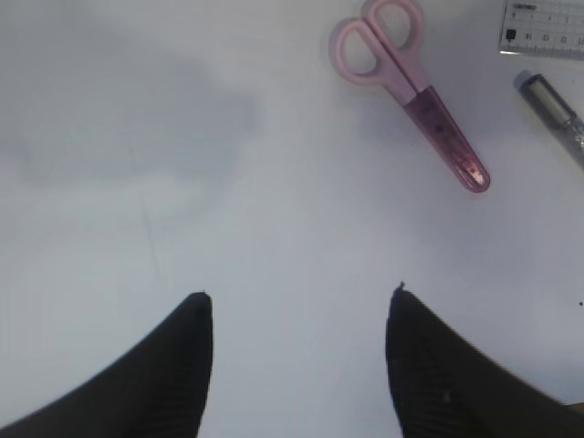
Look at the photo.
How far does the camera sit from the surface at (255, 234) (inches)?
10.0
What depth does the camera see the pink scissors at (inches)?
9.7
Locate the silver glue pen and estimate the distance from the camera (inches).
(552, 114), 9.9 inches
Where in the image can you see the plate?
Plate not visible.
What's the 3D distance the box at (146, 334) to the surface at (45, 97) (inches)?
Not in frame.
